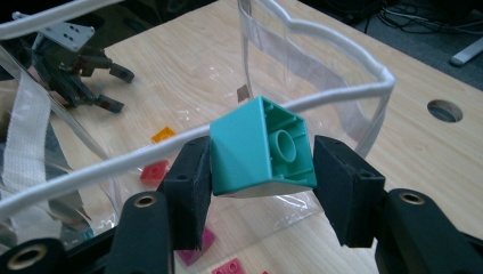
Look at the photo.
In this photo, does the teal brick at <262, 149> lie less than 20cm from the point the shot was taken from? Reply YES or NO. YES
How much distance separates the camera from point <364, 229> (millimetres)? 75mm
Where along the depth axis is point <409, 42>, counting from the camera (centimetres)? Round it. 151cm
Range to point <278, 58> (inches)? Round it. 10in
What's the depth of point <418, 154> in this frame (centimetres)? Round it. 35cm
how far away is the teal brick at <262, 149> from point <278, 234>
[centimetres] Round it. 24cm
